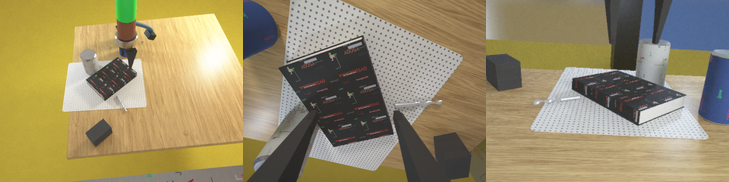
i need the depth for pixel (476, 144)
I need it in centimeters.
35.3 cm

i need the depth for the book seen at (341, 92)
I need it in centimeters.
24.1 cm

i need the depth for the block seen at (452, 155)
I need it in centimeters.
29.1 cm

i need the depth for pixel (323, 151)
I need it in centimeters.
37.1 cm

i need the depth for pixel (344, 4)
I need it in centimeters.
19.6 cm

